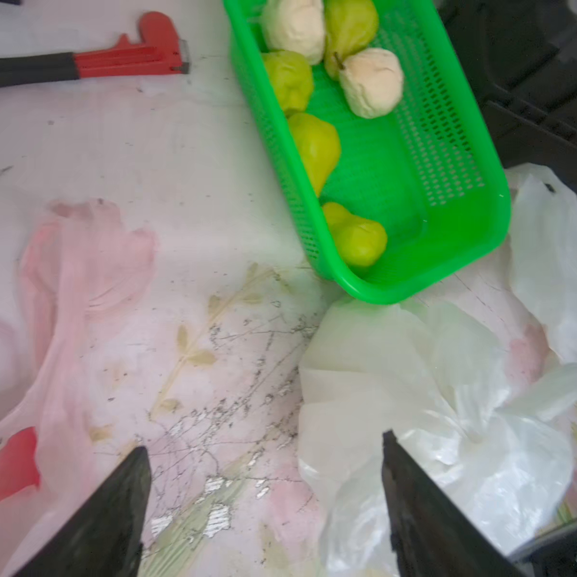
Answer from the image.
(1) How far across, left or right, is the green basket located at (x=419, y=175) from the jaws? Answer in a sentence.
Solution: Seen from the wrist camera, the green basket is offset from the fingertips by 211 millimeters to the right.
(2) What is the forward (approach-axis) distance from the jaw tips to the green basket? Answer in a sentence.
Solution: Along where the gripper points, the separation between its tips and the green basket is 397 millimeters.
